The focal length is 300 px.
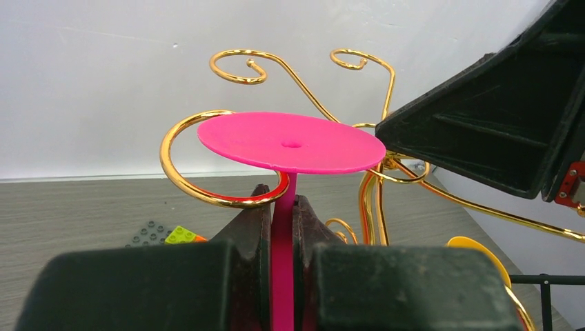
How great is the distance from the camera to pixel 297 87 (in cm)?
53.9

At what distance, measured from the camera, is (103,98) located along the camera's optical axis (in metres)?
0.431

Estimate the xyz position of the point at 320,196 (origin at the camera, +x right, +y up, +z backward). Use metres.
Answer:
(0.058, -0.064, -0.622)

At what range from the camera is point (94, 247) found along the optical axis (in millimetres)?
407

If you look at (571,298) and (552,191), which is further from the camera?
(571,298)

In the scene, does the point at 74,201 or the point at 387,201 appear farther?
the point at 387,201

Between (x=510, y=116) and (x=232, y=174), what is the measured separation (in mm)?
518

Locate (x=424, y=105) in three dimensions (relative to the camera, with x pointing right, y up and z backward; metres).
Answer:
(0.067, 0.031, -0.151)

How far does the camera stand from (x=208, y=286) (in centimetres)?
3.5

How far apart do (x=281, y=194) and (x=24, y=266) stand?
0.431 m

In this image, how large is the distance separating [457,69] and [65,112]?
73.5 centimetres

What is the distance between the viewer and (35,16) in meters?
0.344

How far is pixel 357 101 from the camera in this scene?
61.2 centimetres

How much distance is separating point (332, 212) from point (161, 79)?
1.268 feet

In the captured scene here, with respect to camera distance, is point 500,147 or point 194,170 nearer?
point 500,147

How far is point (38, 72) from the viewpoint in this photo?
38.2cm

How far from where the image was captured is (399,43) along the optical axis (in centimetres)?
54.9

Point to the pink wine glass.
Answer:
(290, 141)
